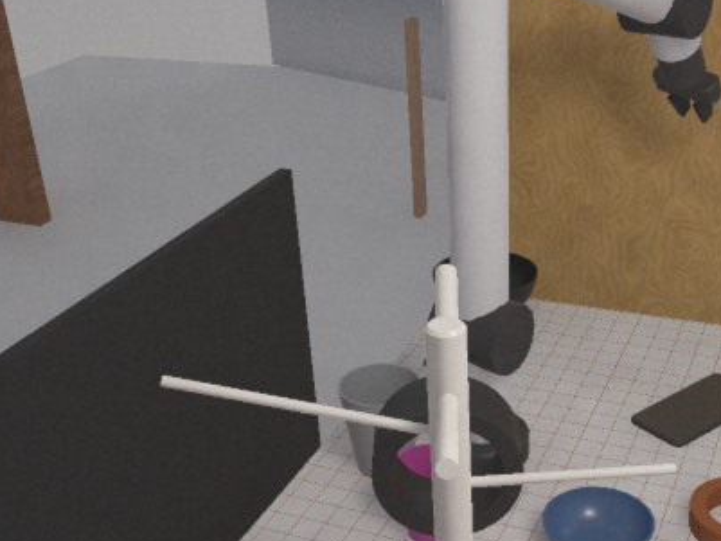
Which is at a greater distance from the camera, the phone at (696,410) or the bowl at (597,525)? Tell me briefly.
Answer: Farther: the phone
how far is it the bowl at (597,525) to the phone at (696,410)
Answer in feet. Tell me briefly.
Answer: Straight line: 0.8 feet.
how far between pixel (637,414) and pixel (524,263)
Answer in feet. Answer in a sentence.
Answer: I'd say 1.2 feet.
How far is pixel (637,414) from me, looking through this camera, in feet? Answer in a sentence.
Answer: Pixel (637,414) sits about 4.0 feet away.
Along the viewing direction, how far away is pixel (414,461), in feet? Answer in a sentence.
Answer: I'd say 3.5 feet.
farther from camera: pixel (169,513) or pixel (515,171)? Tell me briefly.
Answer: Pixel (515,171), by depth.
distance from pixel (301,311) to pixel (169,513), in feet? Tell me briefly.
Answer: Roughly 1.4 feet.
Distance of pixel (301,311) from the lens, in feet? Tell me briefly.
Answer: Looks like 5.7 feet.
